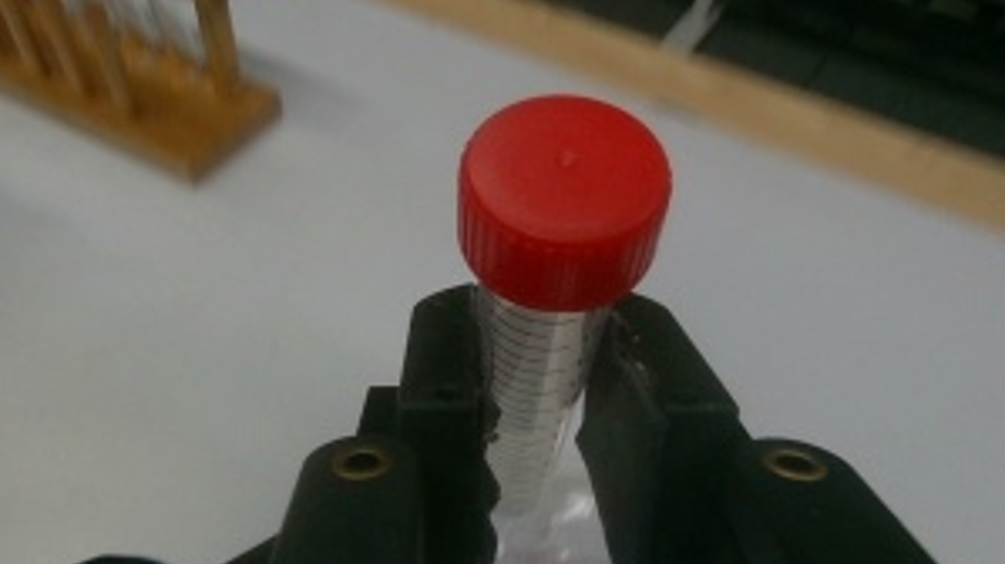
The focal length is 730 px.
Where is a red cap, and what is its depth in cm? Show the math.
Pixel: (566, 172)
Opposite edges: (564, 99), (564, 310)
Apparent size = 310 - 99 = 211 px
Physical size: about 1.8 cm
Depth = focal length * physical size / apparent size = 730 * 1.8 / 211 = 6.2 cm
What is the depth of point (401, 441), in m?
0.07
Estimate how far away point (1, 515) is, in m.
0.23
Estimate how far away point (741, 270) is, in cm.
33.3
